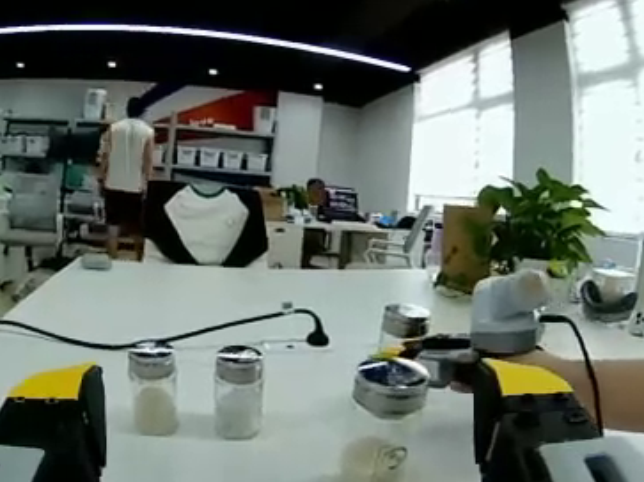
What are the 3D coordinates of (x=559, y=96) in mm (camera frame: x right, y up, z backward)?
(1847, 1037, -2271)

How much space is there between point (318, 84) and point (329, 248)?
264.4cm

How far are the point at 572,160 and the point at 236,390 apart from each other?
2.790 m

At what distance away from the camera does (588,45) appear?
194.3 centimetres

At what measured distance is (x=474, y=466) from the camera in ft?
0.950

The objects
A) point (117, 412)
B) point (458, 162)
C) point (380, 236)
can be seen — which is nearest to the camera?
point (117, 412)

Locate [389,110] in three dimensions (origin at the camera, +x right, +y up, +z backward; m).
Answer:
(0.964, 1.798, -4.931)

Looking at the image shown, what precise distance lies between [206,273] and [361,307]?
451mm

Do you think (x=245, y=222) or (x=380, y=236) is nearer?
(x=245, y=222)

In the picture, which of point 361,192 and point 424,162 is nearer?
point 424,162

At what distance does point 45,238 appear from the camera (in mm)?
2283

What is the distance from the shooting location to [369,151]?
5.419m

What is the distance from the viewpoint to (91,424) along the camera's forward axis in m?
0.079

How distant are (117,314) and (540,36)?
3316mm

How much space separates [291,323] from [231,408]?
37.0 centimetres

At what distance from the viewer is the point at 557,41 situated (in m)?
2.177

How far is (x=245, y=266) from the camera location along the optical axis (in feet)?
4.292

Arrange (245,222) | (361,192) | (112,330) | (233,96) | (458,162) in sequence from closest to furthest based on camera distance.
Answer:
(112,330), (245,222), (458,162), (233,96), (361,192)

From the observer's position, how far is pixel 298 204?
3365 millimetres

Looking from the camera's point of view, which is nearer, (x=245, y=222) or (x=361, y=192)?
(x=245, y=222)

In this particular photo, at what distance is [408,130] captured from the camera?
448.4 cm

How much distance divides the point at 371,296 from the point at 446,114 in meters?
3.468

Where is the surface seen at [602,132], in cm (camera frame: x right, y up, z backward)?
(198.3, 68.8, -198.0)
